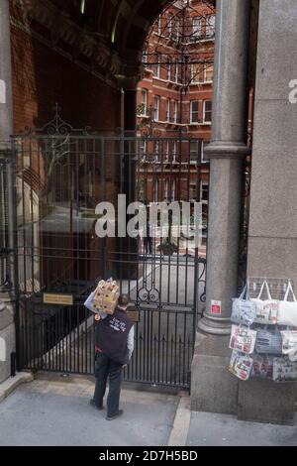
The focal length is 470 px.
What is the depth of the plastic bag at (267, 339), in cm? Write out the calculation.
Endpoints: (269, 326), (269, 354)
Actual size: about 30.3 cm
Apparent size = 354 - 326 = 28 px
Distance from the camera = focal length * actual size / apparent size = 470 * 30.3 / 28 = 508.6 cm
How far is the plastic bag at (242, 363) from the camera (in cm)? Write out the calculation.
Endpoints: (242, 353), (237, 378)
Actual size: about 27.7 cm
Apparent size = sqrt((242 - 237)^2 + (378 - 353)^2) = 25 px
Distance from the camera = focal length * actual size / apparent size = 470 * 27.7 / 25 = 520.8 cm
